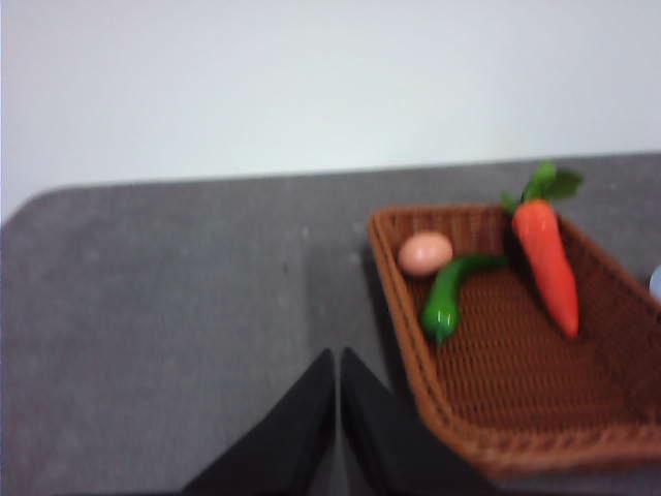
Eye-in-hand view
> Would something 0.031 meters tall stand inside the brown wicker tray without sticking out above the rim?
Yes.
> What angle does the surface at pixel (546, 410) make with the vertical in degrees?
87 degrees.
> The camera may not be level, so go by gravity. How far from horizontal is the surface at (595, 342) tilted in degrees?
60 degrees.
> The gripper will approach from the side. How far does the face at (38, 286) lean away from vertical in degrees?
90 degrees.
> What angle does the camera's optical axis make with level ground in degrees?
29 degrees.
